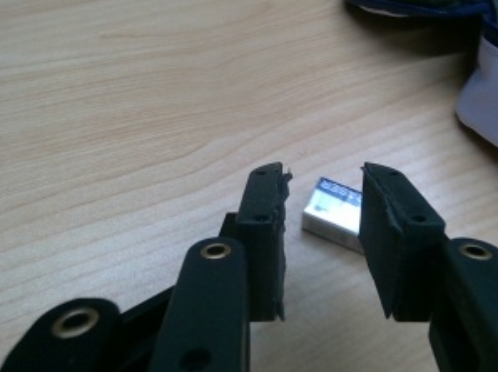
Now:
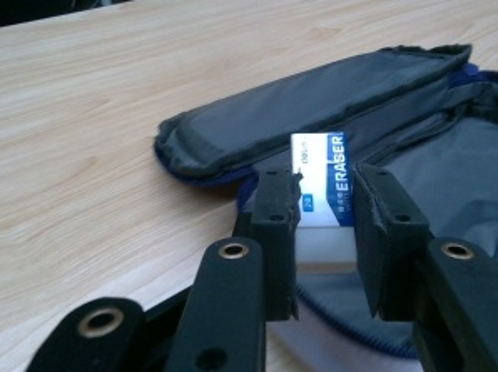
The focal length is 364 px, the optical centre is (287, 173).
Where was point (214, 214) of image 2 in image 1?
[414, 67]
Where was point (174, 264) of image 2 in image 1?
[380, 106]
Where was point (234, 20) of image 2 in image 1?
out of view
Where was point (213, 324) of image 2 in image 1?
on the gripper
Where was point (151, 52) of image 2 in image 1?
out of view
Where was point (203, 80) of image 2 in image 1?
out of view
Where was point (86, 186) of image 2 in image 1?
[267, 26]
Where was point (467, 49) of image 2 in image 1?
out of view
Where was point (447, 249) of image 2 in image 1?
on the gripper
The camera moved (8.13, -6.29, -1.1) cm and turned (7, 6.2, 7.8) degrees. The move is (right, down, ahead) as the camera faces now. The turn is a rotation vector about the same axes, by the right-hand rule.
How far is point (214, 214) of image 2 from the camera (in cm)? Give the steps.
In image 1: (414, 67)
Lens distortion: small
Without the rotation = (414, 67) rotated by (-7, -6.2, -7.8) degrees = (357, 103)
Shift in x = 357 - 214 = 143 px
Pixels from centre = 357 - 287 = 70 px
Depth = (focal length × move right - pixels from centre × move ahead) / shift = (364 × 8.13 - 70 × (-1.1)) / 143 = (2959.32 - (-77)) / 143 = 3036.32 / 143 = 21.2 cm
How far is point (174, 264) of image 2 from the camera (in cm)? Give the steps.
In image 1: (380, 106)
Lens distortion: small
Without the rotation = (380, 106) rotated by (-7, -6.2, -7.8) degrees = (331, 143)
Shift in x = 331 - 174 = 157 px
Pixels from centre = 331 - 287 = 44 px
Depth = (focal length × move right - pixels from centre × move ahead) / shift = (364 × 8.13 - 44 × (-1.1)) / 157 = (2959.32 - (-48.4)) / 157 = 3007.72 / 157 = 19.2 cm
